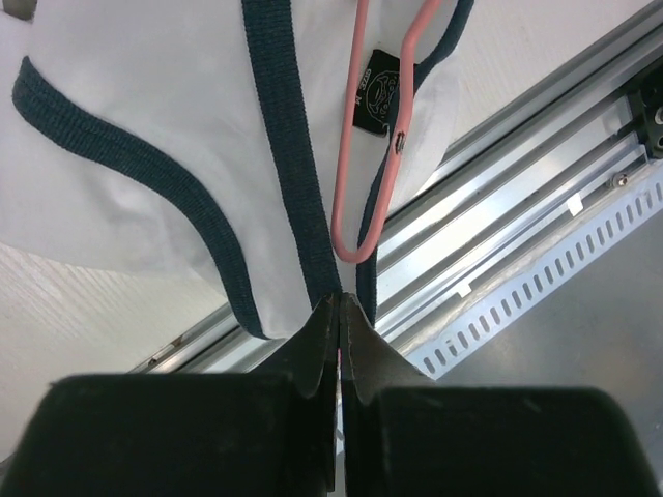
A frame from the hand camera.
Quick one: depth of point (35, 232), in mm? 214 mm
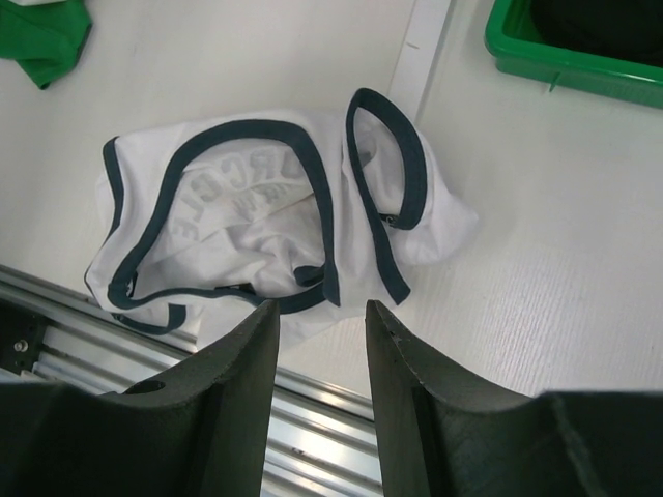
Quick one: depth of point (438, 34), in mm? 345 mm
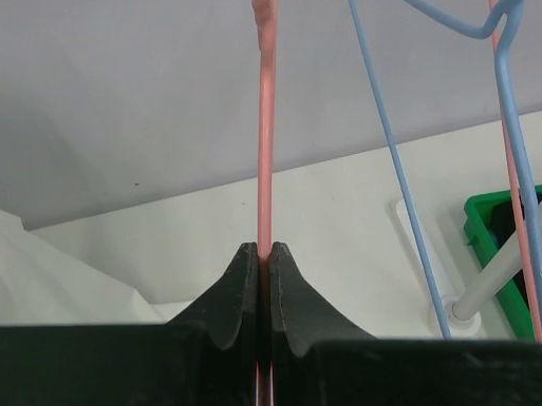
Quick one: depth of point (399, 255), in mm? 597 mm
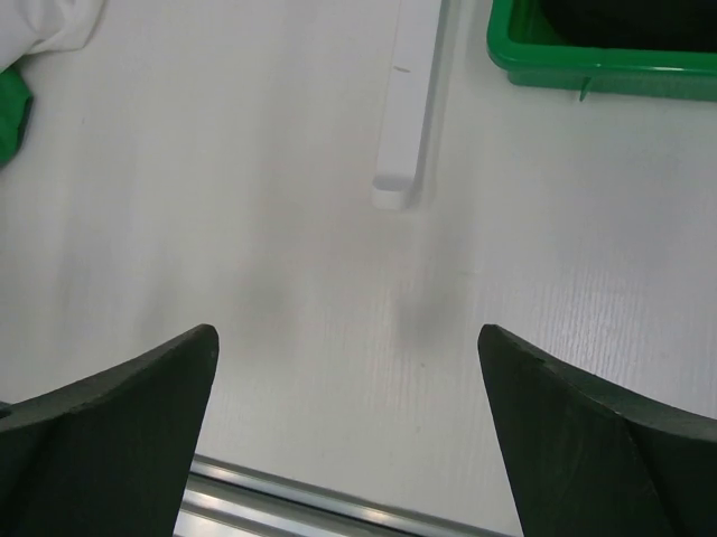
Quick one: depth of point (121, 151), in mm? 390 mm
